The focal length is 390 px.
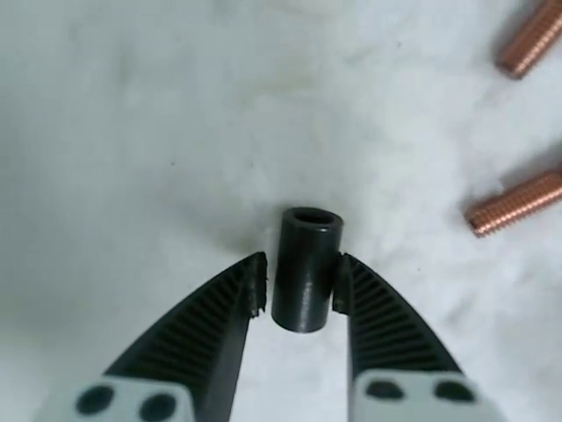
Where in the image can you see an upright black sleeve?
(305, 268)

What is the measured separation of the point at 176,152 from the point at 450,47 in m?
0.09

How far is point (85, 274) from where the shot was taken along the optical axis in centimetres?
14.3

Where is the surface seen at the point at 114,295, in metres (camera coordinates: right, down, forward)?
(-0.064, 0.031, 0.146)

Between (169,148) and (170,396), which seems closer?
(170,396)

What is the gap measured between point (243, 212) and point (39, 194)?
6.8cm

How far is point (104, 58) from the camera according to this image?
0.388ft

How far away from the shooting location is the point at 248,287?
117mm

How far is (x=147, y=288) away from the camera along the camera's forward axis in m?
0.14

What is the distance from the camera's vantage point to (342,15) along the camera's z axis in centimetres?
11.7

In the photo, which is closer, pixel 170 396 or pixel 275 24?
pixel 170 396

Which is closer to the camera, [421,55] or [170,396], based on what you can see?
[170,396]

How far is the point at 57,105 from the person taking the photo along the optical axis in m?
0.12

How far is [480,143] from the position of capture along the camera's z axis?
12.8 cm

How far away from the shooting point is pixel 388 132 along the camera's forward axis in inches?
5.01

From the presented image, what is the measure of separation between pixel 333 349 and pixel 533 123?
10.4 centimetres

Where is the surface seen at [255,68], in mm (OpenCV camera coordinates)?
(-10, -44, 122)

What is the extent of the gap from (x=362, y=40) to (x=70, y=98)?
90mm
